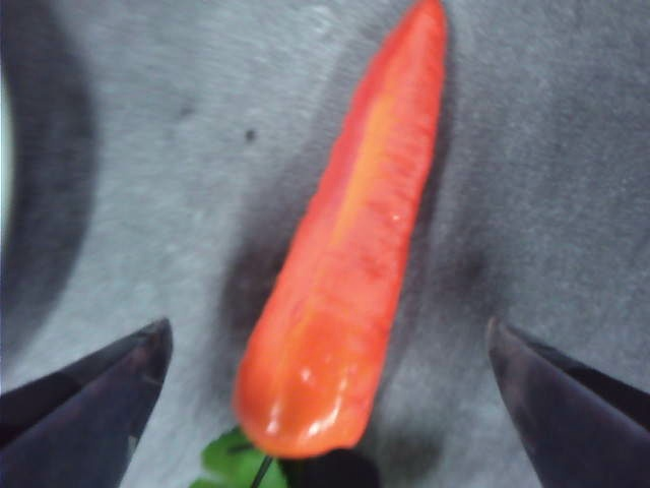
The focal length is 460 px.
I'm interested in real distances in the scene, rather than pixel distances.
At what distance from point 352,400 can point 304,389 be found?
14 mm

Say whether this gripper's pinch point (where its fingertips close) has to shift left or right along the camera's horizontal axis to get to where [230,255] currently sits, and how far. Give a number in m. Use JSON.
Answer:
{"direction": "left", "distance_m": 0.035}

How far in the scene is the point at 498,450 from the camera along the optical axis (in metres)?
0.144

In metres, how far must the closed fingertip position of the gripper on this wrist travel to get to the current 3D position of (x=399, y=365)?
0.030

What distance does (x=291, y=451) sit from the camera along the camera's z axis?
114mm

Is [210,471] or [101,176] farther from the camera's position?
[101,176]

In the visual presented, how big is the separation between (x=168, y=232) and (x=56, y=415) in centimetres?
8.2

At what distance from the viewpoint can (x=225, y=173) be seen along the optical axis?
15.7 centimetres

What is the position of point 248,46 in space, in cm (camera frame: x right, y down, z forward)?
(-3.0, -6.8, 16.0)

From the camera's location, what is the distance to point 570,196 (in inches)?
5.89

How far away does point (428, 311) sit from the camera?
15.0cm

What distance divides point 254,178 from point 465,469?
0.116m

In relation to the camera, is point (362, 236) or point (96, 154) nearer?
point (362, 236)

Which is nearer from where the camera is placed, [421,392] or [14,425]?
[14,425]

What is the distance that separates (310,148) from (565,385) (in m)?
0.103

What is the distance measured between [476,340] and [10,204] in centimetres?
16.6

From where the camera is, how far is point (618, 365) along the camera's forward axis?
14.5cm

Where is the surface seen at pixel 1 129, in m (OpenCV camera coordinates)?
(-0.104, -0.036, 0.144)

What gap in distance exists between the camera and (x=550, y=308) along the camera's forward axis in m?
0.147

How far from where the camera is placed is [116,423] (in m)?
0.102

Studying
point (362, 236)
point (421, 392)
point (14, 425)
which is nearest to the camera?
point (14, 425)

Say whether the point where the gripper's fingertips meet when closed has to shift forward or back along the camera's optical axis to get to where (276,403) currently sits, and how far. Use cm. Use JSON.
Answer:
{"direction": "back", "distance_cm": 2.0}

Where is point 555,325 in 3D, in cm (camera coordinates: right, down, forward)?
(7.1, 2.7, 14.7)

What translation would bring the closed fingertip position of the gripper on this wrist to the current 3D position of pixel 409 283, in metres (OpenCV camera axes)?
(0.025, -0.013, 0.017)

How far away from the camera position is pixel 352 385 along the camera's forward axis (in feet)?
0.386

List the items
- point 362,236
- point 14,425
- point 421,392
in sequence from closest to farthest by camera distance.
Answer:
1. point 14,425
2. point 362,236
3. point 421,392

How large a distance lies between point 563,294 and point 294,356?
0.090 metres
